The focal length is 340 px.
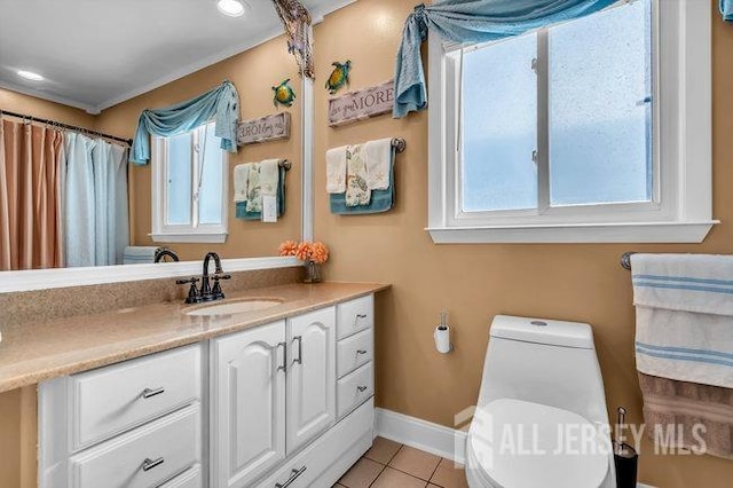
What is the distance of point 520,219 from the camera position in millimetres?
1590

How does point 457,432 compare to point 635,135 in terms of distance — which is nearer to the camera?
point 635,135

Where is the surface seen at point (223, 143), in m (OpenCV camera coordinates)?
(-0.72, -0.50, 1.69)

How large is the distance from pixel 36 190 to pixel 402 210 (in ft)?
4.78

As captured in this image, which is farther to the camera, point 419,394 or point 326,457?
point 419,394

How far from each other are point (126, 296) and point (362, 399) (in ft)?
3.79

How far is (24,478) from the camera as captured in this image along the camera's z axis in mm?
696

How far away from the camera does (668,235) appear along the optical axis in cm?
126

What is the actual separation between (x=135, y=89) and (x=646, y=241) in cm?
204

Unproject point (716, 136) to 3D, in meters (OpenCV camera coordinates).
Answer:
(1.25, -0.38, 1.20)

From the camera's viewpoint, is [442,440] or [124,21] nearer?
[124,21]

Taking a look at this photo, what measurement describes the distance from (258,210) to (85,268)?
85 cm

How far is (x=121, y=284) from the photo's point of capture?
1273 mm

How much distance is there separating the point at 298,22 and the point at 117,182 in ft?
4.73

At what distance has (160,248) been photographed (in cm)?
139

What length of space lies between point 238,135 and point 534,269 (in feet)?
5.27

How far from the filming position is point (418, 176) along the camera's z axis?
1.79 metres

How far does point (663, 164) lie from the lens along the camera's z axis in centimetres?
130

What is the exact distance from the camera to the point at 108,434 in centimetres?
78

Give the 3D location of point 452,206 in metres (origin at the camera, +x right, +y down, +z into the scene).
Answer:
(0.44, -0.19, 1.73)

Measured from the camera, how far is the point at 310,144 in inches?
84.3
